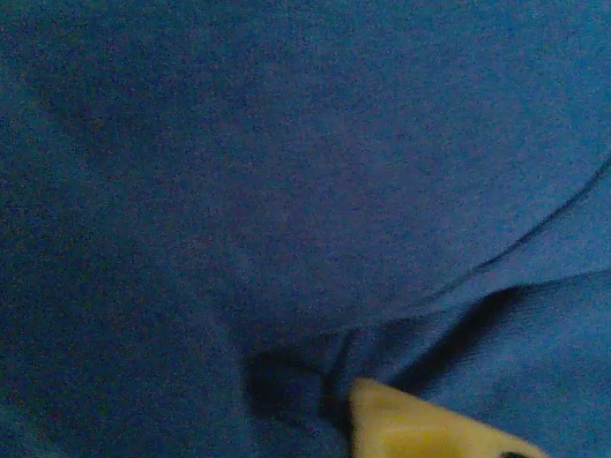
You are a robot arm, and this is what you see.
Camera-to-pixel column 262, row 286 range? About 8.4 cm
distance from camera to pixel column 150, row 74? About 7.4 cm
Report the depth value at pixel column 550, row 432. About 11.1 cm
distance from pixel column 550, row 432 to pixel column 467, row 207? About 6.7 cm
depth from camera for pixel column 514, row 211 About 9.0 cm
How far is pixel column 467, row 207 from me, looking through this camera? About 8.8 cm
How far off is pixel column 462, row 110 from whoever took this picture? About 8.3 cm
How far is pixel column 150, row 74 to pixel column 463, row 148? About 5.7 cm
